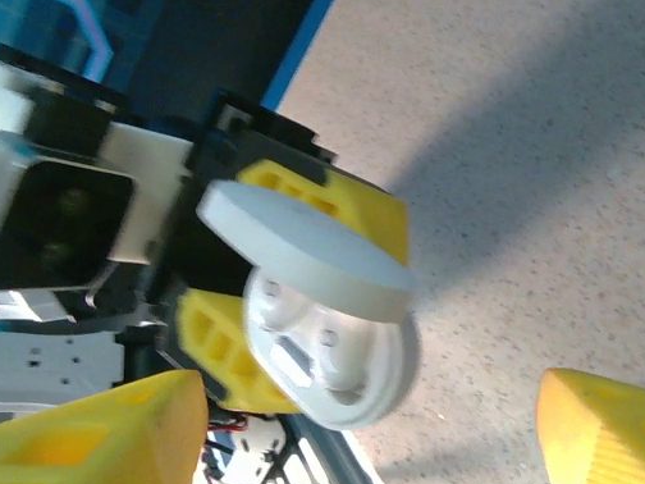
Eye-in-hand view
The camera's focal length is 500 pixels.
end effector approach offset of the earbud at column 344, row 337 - 28 mm
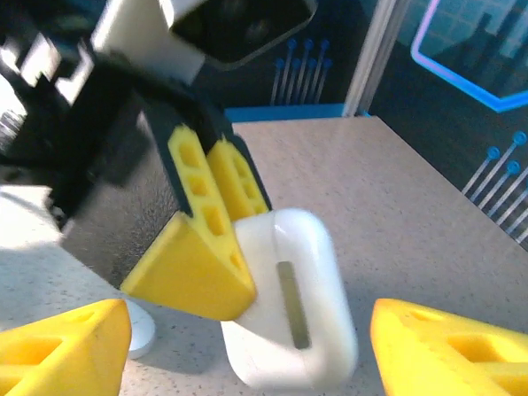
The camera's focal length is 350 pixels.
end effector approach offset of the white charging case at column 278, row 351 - 6 mm
